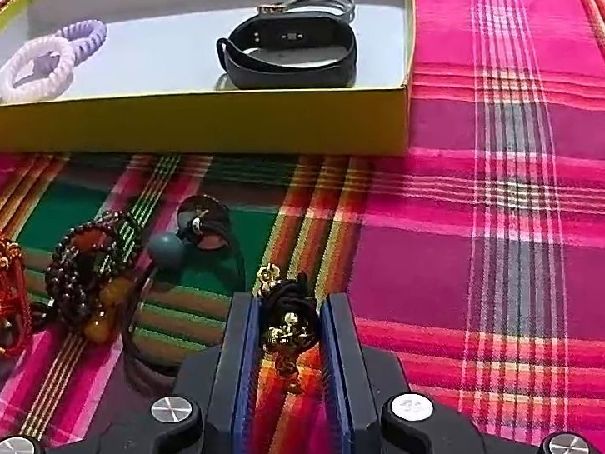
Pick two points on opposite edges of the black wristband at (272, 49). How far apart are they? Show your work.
Actual span ≈ 6.9 cm
Edge pixels: (218, 50), (357, 49)
Span in the image = √((357 − 218)² + (50 − 49)²) = 139 px
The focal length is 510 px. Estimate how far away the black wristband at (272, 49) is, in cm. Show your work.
Depth = focal length × actual span ÷ span in the image = 510 × 6.9 ÷ 139 = 25.3 cm
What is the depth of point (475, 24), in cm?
25.8
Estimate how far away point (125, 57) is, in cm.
28.9
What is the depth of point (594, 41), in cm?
23.4
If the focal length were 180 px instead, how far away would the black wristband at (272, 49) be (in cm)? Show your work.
Depth = focal length × actual span ÷ span in the image = 180 × 6.9 ÷ 139 = 8.9 cm
